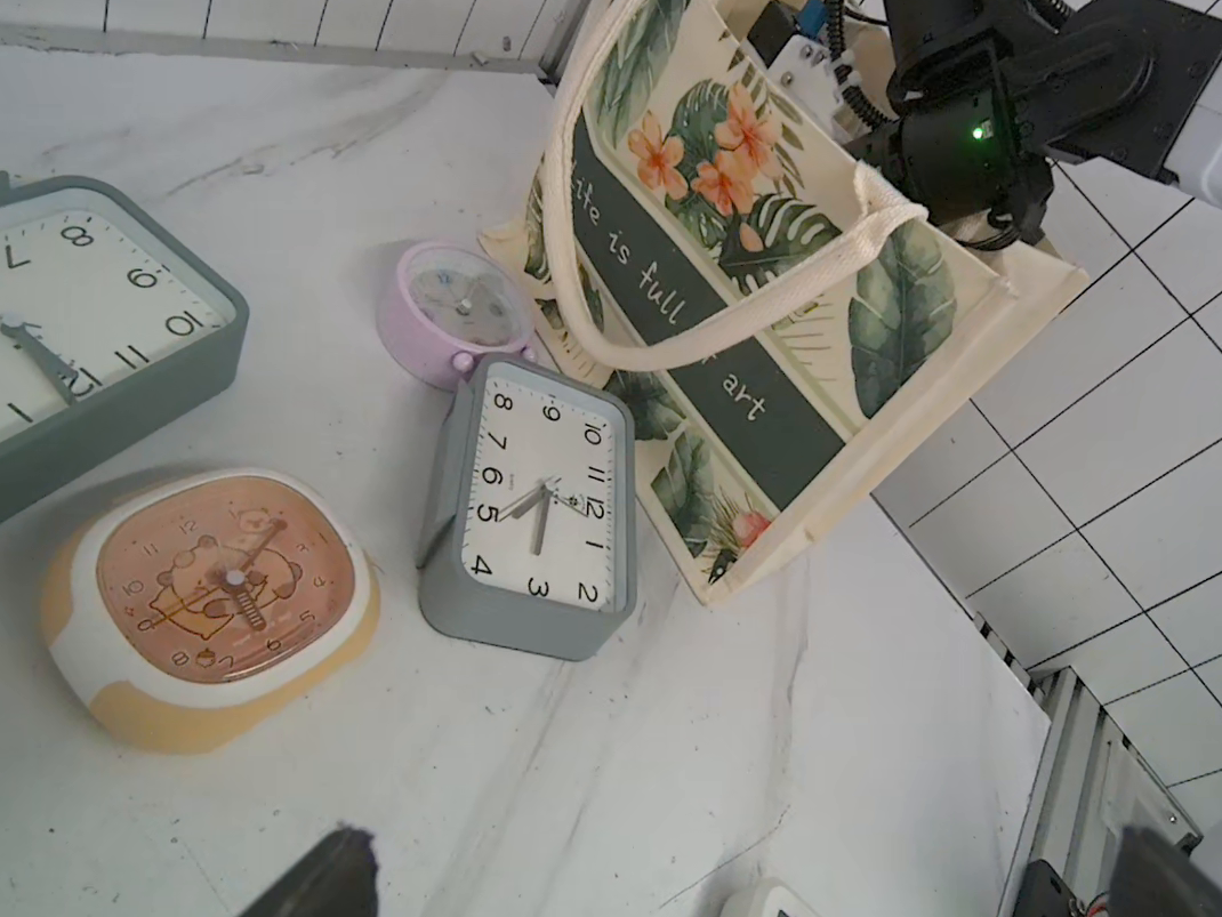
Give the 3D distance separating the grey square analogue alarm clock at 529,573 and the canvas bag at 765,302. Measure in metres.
0.165 m

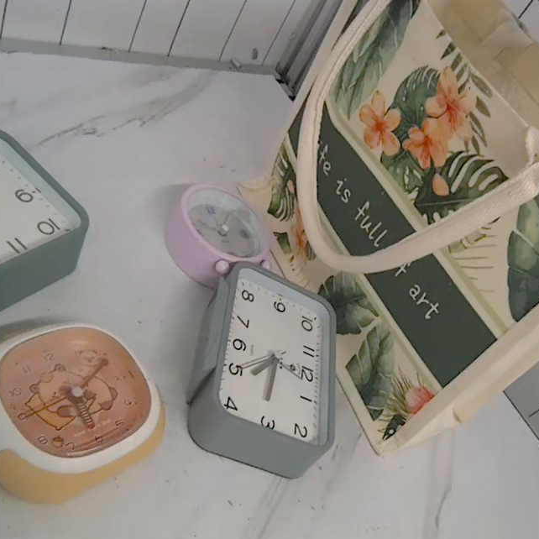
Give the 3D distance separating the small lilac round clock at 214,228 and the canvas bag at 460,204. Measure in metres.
0.197 m

